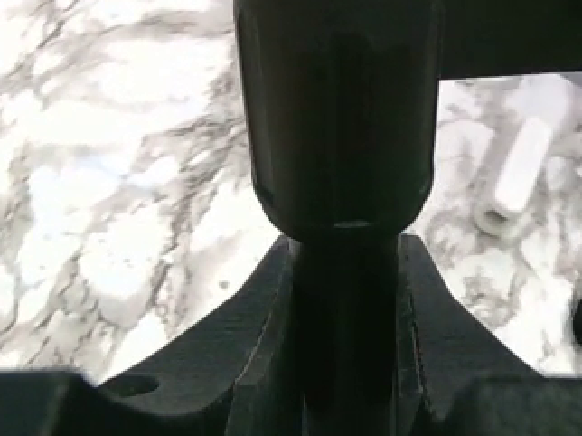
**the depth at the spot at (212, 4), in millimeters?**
Roughly 572 millimeters from the viewpoint.

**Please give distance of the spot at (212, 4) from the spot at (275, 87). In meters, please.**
Straight line: 0.518 meters.

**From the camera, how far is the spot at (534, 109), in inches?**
Around 24.4 inches.

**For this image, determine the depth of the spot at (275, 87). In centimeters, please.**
8.2 centimeters, roughly.

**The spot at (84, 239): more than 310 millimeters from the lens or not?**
Yes.

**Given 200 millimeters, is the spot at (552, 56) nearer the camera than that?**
Yes.

